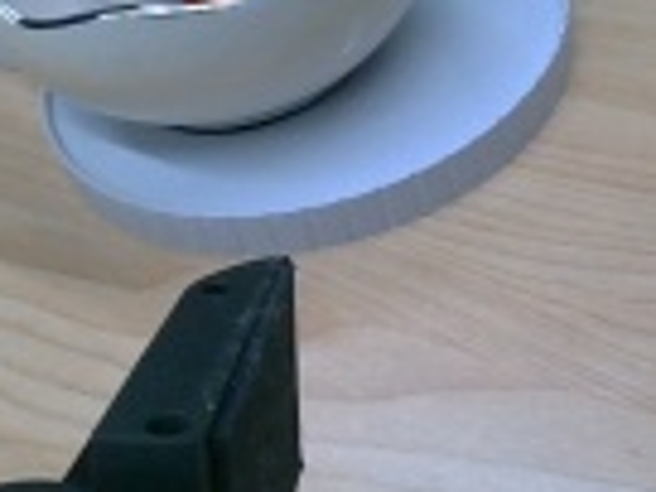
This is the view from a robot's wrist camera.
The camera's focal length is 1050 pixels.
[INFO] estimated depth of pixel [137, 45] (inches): 10.2
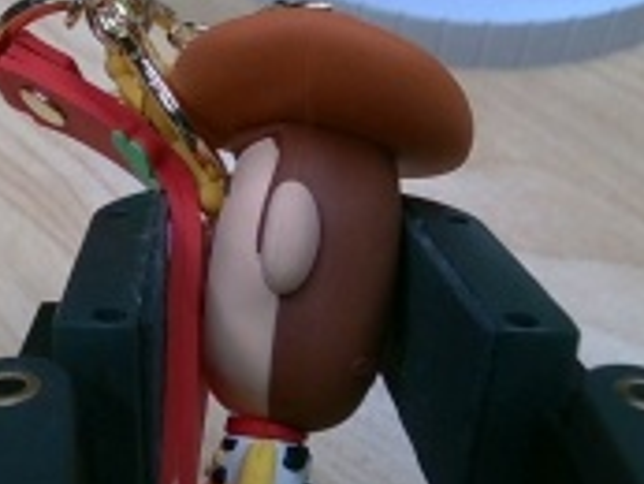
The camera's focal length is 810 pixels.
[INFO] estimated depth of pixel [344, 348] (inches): 3.5
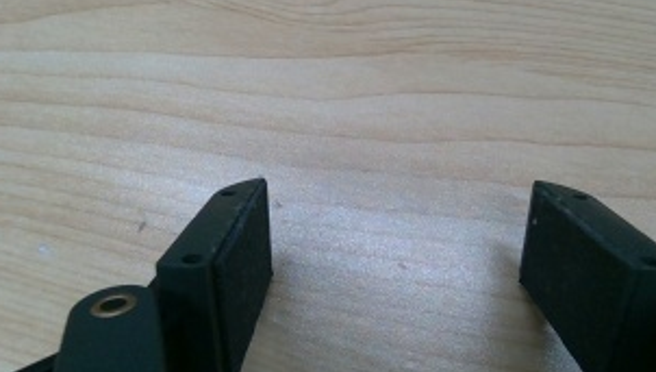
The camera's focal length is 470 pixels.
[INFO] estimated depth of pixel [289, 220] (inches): 4.5
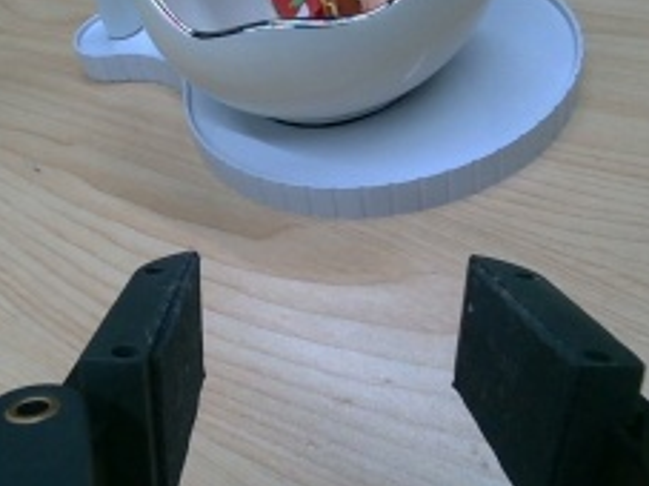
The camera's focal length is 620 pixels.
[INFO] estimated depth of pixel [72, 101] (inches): 12.7
